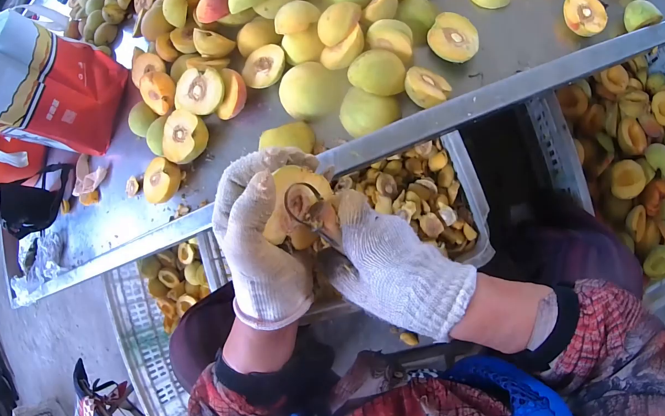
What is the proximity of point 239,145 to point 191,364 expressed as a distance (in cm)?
27.9

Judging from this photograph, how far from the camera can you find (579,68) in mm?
259

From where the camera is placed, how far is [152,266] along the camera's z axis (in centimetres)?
78.1

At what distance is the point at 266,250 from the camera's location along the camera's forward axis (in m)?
0.226

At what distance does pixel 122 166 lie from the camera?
49.0 cm

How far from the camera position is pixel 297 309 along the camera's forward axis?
24.2 cm

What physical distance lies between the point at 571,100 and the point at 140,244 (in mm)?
699

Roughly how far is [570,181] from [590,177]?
6.6 cm

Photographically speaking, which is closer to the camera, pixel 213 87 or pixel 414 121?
pixel 414 121

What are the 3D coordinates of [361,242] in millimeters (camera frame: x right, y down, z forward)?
(20, 24, 237)

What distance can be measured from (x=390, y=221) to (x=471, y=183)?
0.254 metres

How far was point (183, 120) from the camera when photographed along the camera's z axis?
1.295 feet

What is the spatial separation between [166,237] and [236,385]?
213 millimetres

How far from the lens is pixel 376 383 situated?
0.387 m

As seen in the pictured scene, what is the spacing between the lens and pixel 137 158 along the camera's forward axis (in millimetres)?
477

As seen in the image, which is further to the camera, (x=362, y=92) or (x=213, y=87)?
(x=213, y=87)

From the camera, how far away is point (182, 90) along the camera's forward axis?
1.248ft

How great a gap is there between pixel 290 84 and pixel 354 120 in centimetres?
8.7

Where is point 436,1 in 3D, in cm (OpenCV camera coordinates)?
(13.8, -27.0, 37.0)

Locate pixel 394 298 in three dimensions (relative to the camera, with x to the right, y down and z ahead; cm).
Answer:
(4.3, 6.4, 23.0)
